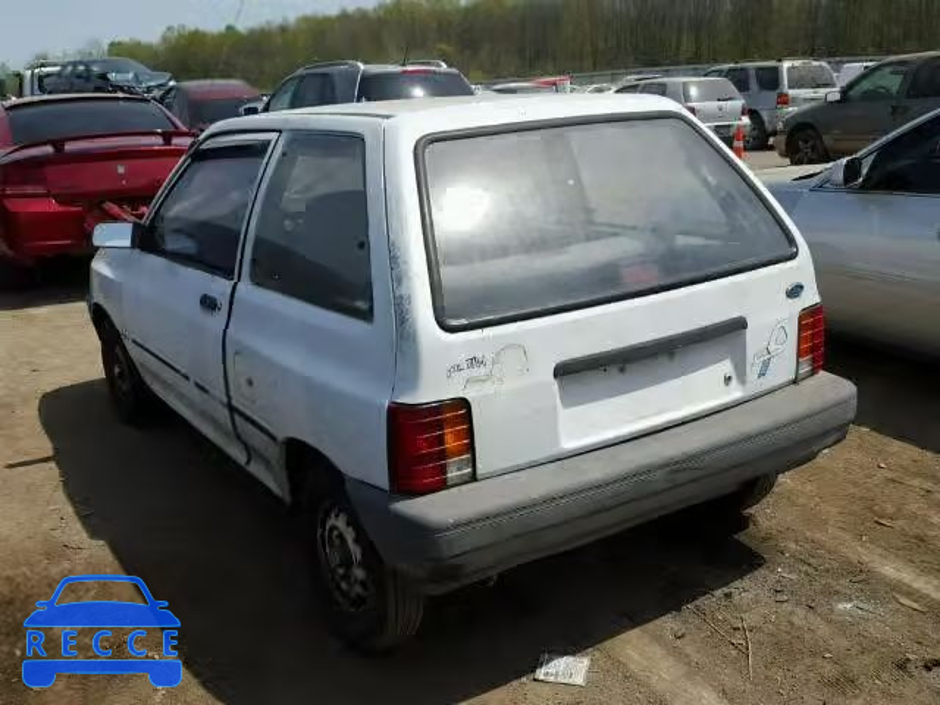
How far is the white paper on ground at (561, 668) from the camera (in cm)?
292.2
